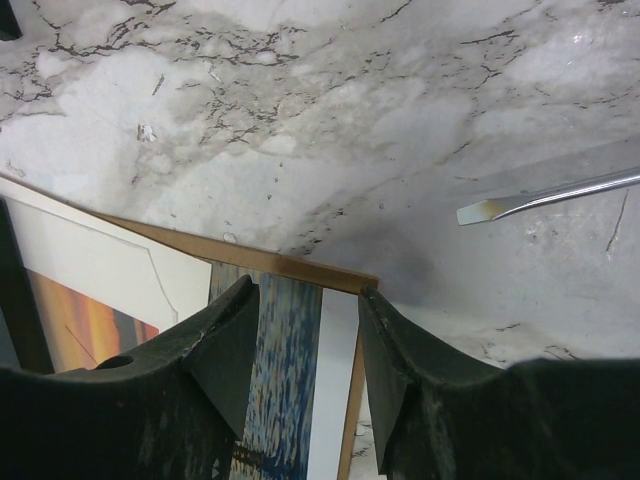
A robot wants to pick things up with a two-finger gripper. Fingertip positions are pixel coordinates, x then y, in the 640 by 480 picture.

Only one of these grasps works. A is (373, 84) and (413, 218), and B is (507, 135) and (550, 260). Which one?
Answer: B

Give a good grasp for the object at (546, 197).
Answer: [[515, 155], [535, 240]]

